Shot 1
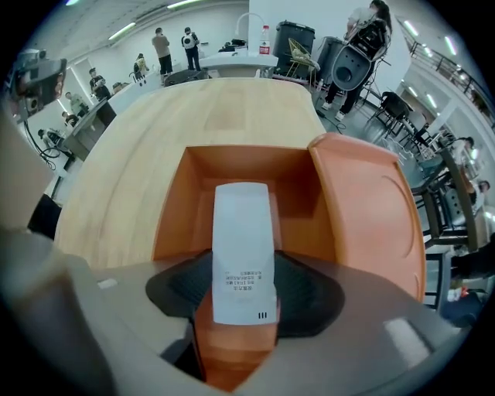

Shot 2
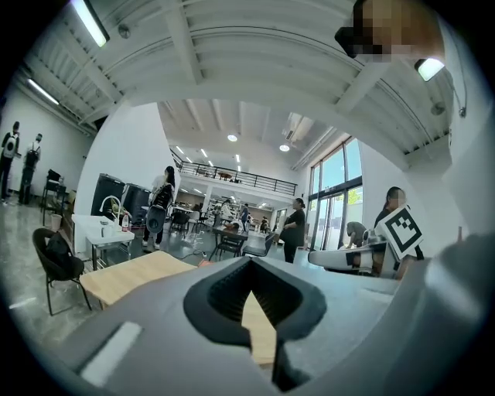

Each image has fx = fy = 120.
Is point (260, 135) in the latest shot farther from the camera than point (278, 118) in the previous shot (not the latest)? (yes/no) Yes.
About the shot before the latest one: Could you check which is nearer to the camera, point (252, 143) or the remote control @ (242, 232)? remote control @ (242, 232)
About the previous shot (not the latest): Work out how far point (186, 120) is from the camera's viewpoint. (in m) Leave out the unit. 0.207
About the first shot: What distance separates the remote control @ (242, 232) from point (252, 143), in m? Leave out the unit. 0.137
